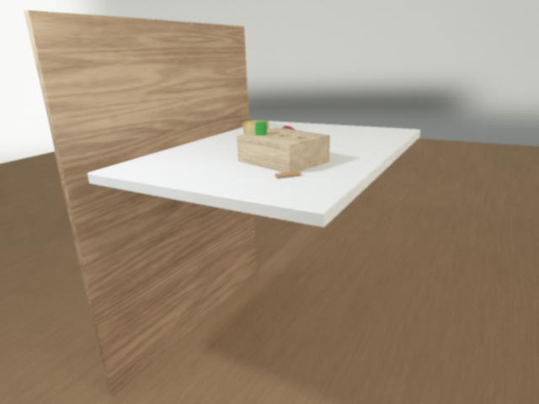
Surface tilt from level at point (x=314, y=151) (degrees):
90°
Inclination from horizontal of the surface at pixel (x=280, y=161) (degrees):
90°
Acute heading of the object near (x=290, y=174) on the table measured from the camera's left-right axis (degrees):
17°
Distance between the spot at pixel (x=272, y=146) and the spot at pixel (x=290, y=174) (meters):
0.098 metres
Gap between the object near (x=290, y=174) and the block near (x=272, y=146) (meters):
0.008 metres
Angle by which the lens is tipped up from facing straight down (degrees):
70°
